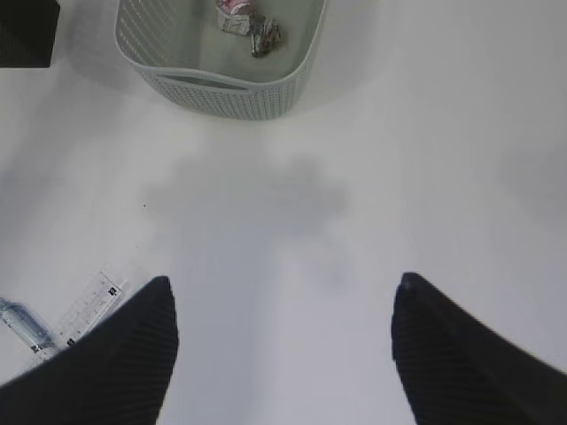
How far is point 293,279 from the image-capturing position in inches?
14.07

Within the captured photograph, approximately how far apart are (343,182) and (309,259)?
73 millimetres

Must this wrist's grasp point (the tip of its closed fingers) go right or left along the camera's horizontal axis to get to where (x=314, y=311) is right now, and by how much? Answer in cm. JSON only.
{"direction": "right", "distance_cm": 2.4}

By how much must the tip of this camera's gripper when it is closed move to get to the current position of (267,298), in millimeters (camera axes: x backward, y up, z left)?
(-233, -58, 13)

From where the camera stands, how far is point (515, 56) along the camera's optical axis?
40.1cm

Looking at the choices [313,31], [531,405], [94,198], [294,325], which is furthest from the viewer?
[313,31]

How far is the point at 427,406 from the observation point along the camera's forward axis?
0.319 feet

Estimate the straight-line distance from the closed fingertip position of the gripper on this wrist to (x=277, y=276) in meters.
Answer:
0.241

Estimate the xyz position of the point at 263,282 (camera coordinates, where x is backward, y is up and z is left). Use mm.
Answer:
(-358, -71, 18)

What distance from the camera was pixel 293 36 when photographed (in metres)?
0.418

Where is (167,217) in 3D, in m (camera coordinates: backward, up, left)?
(-0.376, -0.019, 0.101)

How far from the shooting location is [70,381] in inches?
2.82

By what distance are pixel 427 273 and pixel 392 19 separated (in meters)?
0.243

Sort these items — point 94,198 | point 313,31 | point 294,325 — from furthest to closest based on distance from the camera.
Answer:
1. point 313,31
2. point 94,198
3. point 294,325

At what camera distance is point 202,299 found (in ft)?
1.169

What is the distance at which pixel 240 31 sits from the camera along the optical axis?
0.409m

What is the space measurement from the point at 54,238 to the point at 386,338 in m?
0.289

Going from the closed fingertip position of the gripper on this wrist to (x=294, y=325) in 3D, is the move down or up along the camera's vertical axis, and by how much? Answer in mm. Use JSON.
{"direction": "down", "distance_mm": 78}

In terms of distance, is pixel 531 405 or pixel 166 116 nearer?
pixel 531 405

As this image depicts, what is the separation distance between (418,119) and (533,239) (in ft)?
0.451

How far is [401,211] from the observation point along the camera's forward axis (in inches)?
14.50

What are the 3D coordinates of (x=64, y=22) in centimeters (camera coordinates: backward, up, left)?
(-43.6, 17.3, 22.0)

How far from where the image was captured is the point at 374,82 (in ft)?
1.322

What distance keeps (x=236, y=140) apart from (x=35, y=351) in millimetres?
233

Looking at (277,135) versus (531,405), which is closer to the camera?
(531,405)

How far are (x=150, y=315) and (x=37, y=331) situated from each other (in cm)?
31.1
